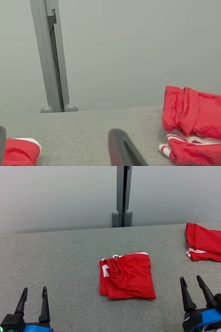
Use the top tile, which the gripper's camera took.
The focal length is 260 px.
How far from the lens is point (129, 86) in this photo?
740mm

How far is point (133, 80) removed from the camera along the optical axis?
2.409 ft

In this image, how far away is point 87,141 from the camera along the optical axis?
1.126 feet

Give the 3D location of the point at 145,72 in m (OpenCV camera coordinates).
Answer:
(0.088, -0.025, 0.729)

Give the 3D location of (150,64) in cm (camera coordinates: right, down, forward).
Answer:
(9.8, -4.7, 72.1)

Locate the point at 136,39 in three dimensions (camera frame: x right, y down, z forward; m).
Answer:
(0.061, -0.106, 0.697)

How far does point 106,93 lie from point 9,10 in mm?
332

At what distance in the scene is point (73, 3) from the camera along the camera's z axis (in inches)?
25.88

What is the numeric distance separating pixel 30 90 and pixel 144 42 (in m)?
0.328

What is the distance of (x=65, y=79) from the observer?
72.2 cm

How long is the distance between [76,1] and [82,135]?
40.2cm

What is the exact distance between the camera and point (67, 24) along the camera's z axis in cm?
67.2

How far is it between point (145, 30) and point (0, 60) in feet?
1.257

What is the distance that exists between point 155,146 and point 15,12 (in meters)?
0.502

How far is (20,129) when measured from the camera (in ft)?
1.257

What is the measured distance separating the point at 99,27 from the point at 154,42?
0.144m

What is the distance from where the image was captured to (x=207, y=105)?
0.376m

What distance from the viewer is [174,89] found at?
42.7cm
